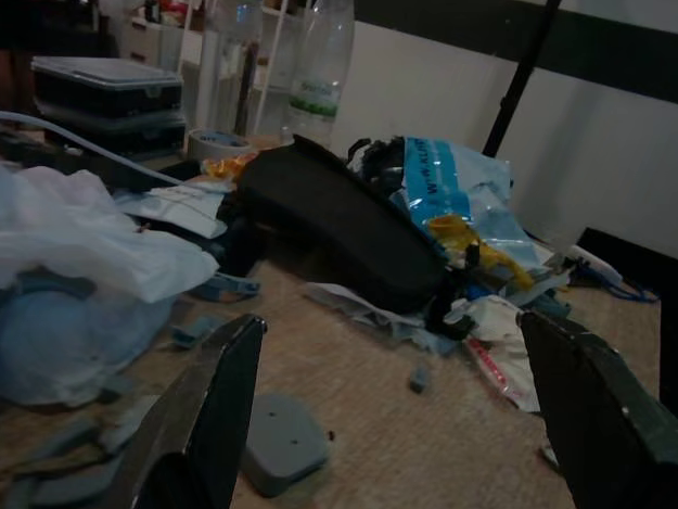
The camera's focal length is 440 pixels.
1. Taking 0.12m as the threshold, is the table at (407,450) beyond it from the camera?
Yes.
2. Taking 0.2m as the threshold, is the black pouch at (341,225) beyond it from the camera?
Yes.
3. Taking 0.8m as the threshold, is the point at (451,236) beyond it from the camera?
No.
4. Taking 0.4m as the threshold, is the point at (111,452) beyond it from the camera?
No.
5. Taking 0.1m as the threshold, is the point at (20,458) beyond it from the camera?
Yes.
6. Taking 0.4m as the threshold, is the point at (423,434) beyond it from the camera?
No.
